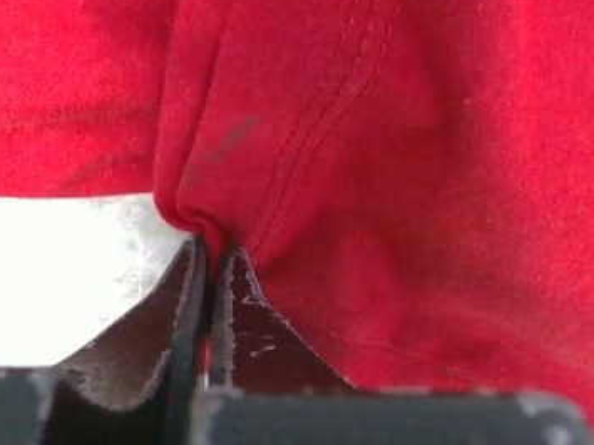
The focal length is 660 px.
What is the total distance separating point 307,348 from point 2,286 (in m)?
0.091

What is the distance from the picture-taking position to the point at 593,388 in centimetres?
16.6

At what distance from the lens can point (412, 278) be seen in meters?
0.148

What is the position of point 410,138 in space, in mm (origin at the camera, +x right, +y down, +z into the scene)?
(23, -17, 133)

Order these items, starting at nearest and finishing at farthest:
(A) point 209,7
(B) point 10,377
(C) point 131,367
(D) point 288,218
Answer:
(B) point 10,377
(C) point 131,367
(A) point 209,7
(D) point 288,218

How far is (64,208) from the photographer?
5.60 inches

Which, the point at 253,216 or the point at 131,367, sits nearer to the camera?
the point at 131,367

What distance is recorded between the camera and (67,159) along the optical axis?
0.423 ft

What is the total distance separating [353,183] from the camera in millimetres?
138

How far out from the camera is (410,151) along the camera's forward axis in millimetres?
134

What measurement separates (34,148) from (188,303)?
49mm

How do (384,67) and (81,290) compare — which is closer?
(384,67)

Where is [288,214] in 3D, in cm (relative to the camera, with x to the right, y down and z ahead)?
(-0.2, -0.2, 13.9)

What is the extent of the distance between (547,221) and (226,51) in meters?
0.073

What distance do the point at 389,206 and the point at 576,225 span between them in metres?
0.038

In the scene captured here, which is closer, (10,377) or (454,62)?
(10,377)

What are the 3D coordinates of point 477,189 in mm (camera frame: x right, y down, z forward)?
(36, -7, 134)

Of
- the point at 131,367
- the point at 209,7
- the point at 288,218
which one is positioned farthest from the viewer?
the point at 288,218

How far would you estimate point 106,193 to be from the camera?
137 millimetres

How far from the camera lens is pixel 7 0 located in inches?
4.36

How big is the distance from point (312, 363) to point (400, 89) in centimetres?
6.4

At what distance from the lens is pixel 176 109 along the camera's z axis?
0.123 meters
